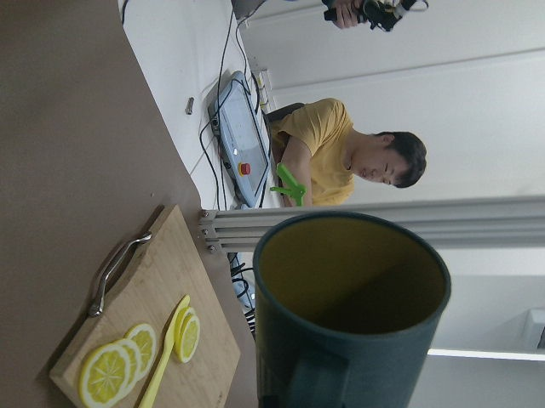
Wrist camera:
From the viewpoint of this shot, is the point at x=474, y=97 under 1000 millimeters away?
No
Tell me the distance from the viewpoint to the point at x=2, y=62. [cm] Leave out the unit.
30.6
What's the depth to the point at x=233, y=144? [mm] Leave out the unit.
943
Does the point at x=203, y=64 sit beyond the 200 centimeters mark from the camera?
No
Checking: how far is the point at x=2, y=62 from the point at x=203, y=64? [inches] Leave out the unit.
24.5
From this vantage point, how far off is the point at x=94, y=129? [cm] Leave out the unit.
39.8
